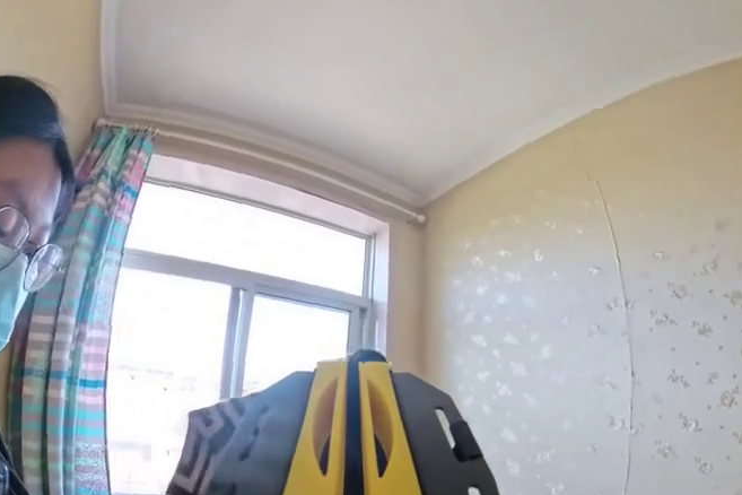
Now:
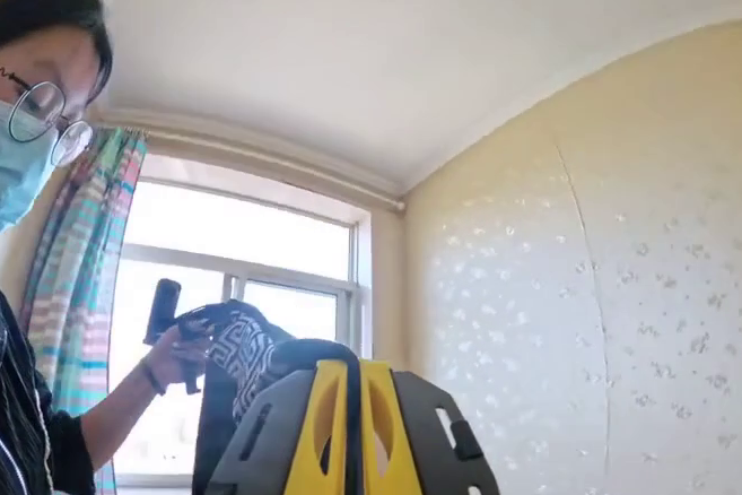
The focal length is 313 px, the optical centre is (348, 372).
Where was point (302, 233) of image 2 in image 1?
[315, 243]
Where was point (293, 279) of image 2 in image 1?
[304, 293]
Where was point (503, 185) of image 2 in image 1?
[532, 206]
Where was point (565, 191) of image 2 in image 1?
[600, 219]
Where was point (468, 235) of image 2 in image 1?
[491, 257]
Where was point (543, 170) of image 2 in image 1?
[577, 193]
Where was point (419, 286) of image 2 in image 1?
[436, 306]
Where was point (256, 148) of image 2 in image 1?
[270, 152]
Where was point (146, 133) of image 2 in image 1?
[153, 132]
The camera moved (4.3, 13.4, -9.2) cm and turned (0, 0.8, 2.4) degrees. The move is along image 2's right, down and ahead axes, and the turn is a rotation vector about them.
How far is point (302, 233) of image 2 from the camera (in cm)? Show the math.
Same point in image 1: (315, 243)
Lens distortion: too large to triangulate
Depth ≈ 223.0 cm
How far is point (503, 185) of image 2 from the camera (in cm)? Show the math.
Same point in image 1: (532, 206)
Lens distortion: too large to triangulate
Depth ≈ 144.7 cm
